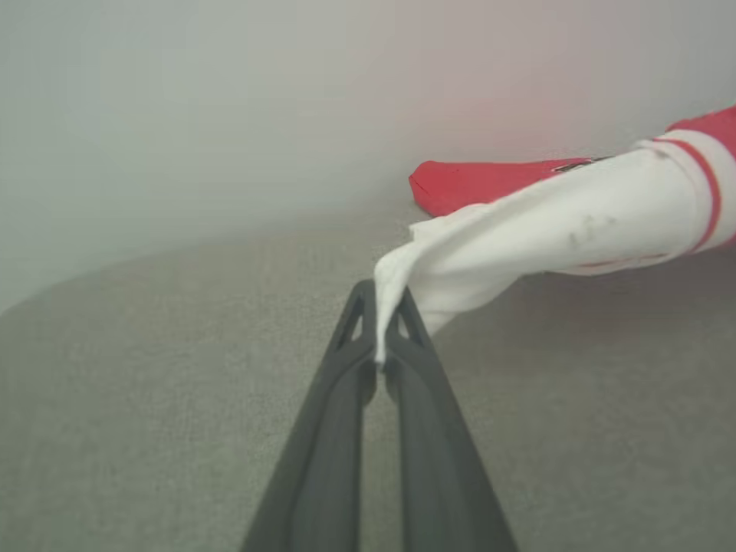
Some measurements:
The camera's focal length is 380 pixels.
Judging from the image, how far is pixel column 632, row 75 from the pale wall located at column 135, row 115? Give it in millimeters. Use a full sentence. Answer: The pale wall located at column 135, row 115 lies at a distance from pixel column 632, row 75 of about 569 mm.
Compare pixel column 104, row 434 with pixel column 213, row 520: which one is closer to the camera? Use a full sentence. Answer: Of pixel column 104, row 434 and pixel column 213, row 520, the lower depth value goes to pixel column 213, row 520.
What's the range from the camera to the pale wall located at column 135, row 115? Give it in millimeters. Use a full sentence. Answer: The pale wall located at column 135, row 115 lies at roughly 406 mm from the camera.
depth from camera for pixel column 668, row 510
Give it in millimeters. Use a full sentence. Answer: The distance between the camera and pixel column 668, row 510 comes out to 141 mm.
